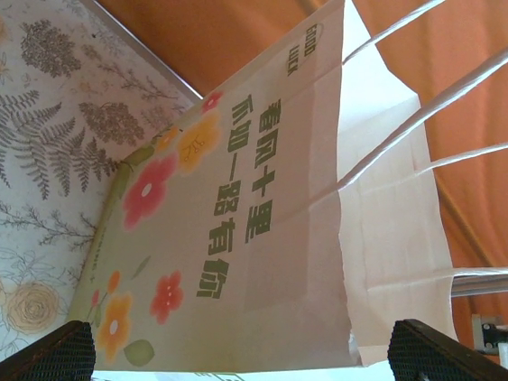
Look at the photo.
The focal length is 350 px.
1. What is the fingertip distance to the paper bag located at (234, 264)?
0.073m
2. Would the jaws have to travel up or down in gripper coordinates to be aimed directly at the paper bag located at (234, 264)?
down
